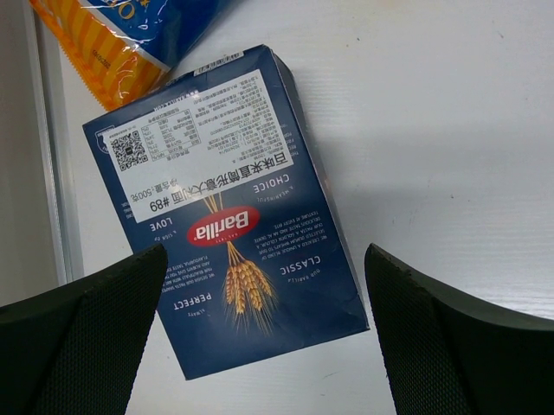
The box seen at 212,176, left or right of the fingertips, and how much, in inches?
Left by 1.4 in
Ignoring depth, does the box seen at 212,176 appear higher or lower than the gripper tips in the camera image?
Higher
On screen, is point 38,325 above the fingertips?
No
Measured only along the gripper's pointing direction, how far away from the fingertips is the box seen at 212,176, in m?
Approximately 0.075 m
